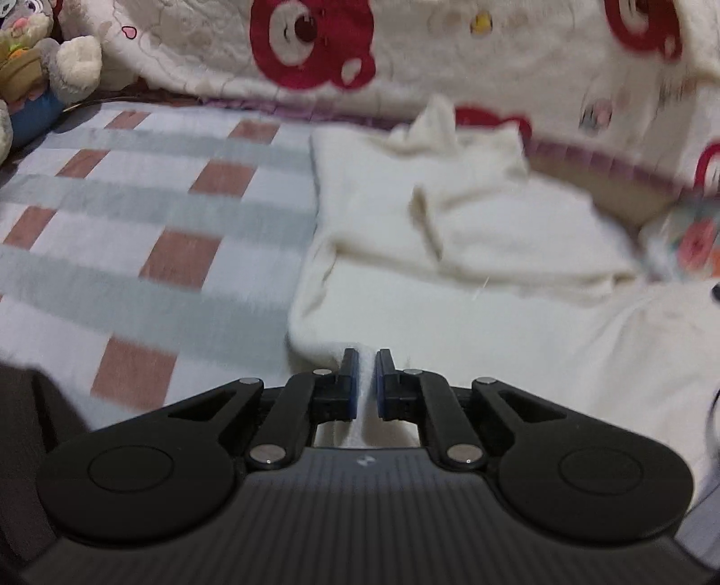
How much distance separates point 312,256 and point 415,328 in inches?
4.62

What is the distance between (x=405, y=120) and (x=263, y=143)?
0.245m

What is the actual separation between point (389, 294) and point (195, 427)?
257mm

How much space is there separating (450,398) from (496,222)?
0.348 m

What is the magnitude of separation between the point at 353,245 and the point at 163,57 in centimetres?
51.4

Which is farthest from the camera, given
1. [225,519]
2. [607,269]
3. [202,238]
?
[607,269]

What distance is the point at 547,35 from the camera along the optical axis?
378 millimetres

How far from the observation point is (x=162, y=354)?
0.235 m

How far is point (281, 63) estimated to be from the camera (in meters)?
0.466

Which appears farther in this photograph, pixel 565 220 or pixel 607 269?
pixel 565 220

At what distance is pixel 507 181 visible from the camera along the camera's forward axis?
1.631 ft

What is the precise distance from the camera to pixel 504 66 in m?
0.437

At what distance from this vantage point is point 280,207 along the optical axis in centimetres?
37.1

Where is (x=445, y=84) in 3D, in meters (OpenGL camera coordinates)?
(0.134, 0.319, -0.477)

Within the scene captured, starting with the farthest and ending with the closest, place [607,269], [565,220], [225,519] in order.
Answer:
[565,220] > [607,269] > [225,519]

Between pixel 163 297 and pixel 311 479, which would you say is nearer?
pixel 311 479

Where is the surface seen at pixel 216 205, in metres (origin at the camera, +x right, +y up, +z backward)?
(-0.166, 0.083, -0.349)

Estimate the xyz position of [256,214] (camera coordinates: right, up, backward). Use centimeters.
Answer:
(-11.8, 7.1, -35.5)

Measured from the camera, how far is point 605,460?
4.9cm

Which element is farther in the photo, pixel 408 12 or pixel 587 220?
pixel 587 220

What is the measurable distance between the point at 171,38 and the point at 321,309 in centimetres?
56.0

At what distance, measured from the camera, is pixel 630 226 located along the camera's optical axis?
2.099ft

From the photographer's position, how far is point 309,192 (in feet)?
1.308
